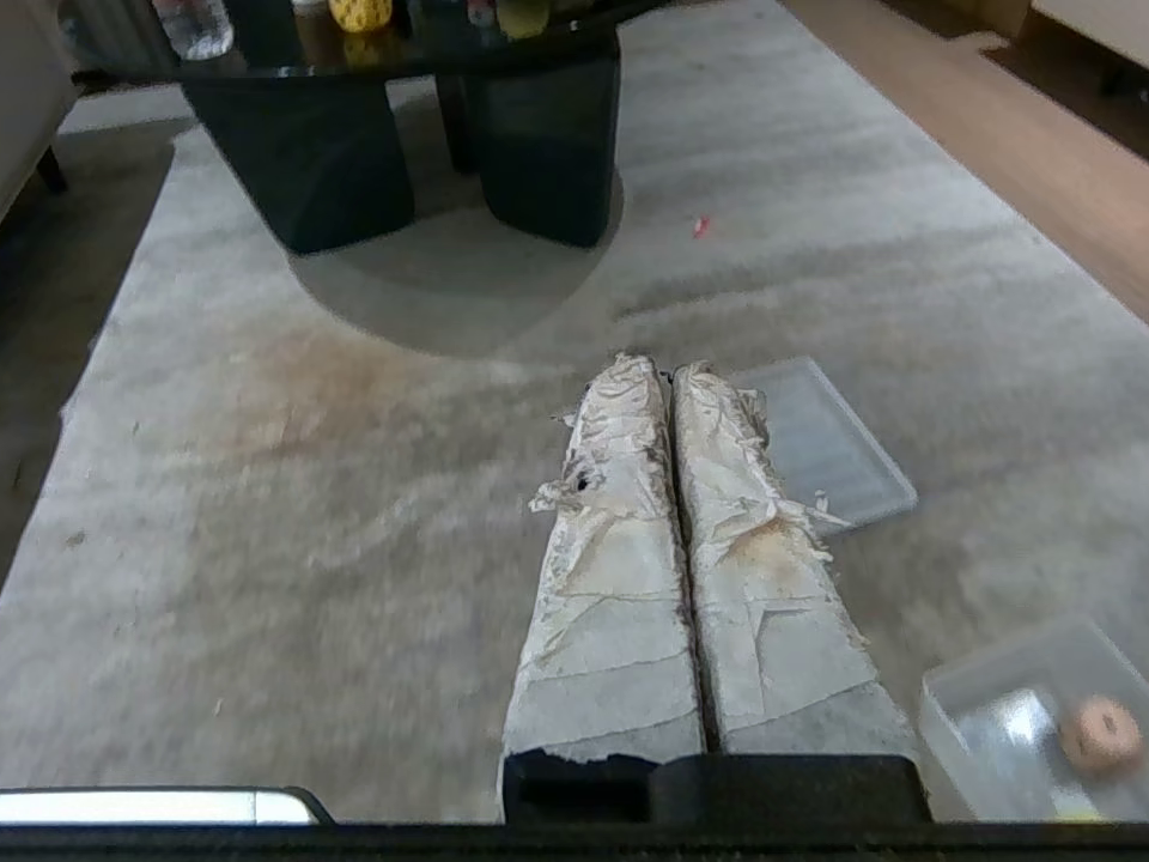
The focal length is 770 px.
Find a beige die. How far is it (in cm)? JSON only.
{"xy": [1101, 733], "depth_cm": 64.6}
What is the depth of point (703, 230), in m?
1.310
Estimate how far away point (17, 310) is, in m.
1.297
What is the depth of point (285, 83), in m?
0.808
